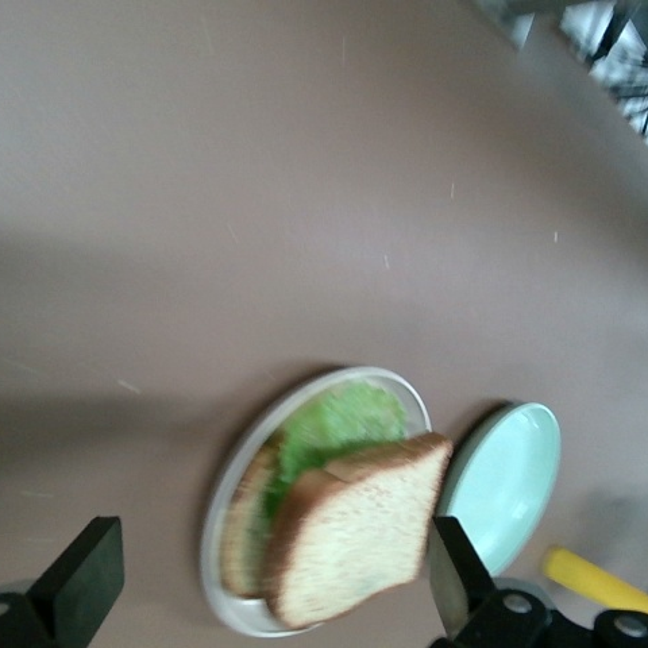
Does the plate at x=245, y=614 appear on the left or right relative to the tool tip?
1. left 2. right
1. left
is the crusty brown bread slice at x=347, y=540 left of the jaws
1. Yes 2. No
2. No
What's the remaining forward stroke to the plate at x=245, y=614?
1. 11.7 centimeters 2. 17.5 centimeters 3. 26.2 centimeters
2. 17.5 centimeters
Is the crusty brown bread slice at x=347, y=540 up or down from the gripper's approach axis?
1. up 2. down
2. down
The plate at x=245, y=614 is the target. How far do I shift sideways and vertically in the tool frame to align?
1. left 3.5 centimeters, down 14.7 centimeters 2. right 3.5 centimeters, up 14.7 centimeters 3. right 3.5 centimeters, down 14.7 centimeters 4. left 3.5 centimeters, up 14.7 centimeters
1. left 3.5 centimeters, down 14.7 centimeters
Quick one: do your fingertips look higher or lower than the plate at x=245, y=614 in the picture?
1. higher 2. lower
1. higher
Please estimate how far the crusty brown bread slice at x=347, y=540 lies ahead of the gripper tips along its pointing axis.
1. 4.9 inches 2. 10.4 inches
1. 4.9 inches
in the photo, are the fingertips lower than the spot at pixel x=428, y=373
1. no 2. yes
2. yes
